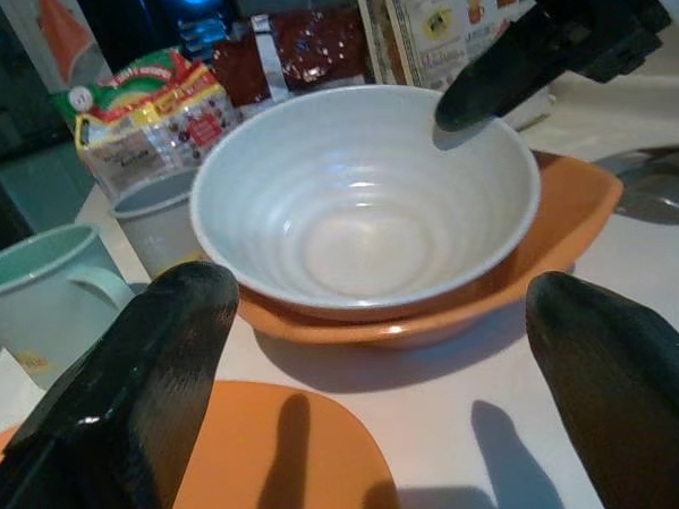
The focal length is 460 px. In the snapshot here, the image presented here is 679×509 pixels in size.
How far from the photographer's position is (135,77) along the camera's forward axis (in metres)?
0.485

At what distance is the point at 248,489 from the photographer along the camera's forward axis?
0.173 meters

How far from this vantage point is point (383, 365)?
225 millimetres

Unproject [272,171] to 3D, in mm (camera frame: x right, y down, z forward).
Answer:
(-39, -48, 266)

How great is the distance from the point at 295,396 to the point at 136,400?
0.148 m

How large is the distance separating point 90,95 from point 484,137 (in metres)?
0.421

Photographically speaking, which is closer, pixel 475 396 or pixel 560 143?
pixel 475 396

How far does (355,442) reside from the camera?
0.173 metres

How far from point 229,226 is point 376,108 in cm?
11.2

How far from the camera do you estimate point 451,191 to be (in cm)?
25.6

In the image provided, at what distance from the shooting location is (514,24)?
0.672 ft

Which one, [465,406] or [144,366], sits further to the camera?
[465,406]

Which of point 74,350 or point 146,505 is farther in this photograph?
point 74,350

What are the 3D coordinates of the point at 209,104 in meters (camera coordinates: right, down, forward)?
(-0.121, -0.139, 0.425)

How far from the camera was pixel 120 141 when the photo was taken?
406mm

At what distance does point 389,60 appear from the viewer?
41.0cm

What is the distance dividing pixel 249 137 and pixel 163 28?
0.356 meters
